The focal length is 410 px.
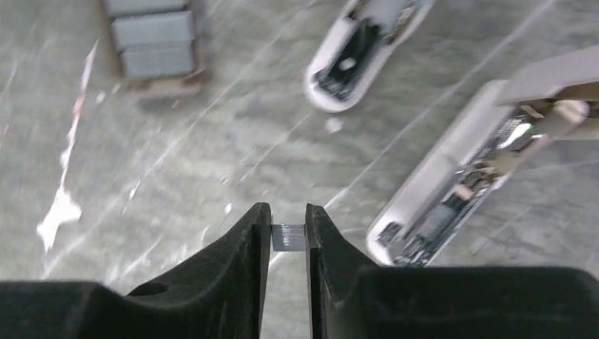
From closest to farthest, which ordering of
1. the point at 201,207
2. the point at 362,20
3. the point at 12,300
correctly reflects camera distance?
1. the point at 12,300
2. the point at 362,20
3. the point at 201,207

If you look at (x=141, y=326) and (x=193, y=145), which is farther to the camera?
(x=193, y=145)

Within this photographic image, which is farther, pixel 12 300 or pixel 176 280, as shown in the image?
pixel 176 280

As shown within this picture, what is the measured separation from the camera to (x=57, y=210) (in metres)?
0.216

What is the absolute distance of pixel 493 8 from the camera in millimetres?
181

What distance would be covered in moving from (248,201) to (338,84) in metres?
0.075

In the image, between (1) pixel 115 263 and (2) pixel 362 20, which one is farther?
(1) pixel 115 263

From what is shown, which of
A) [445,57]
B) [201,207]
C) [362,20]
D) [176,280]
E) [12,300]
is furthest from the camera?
[201,207]

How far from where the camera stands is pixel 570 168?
0.203 m

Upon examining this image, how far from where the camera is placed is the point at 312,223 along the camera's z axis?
0.120 metres

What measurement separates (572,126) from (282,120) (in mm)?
120

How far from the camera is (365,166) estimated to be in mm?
205

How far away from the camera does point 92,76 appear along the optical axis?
0.638 feet

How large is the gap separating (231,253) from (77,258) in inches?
6.61

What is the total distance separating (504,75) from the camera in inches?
7.49

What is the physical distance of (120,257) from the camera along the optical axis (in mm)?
224

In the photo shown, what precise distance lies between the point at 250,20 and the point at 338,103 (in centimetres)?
5.5

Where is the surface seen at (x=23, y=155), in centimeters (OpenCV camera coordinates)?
(-13.9, -0.7, 20.7)

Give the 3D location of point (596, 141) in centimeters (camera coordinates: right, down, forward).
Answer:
(14.6, -1.4, 19.9)

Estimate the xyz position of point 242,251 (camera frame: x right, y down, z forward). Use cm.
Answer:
(-1.4, 2.0, 9.9)

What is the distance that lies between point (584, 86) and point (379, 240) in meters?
0.111

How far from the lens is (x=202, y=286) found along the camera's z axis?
0.077 metres

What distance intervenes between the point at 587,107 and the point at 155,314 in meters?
0.153
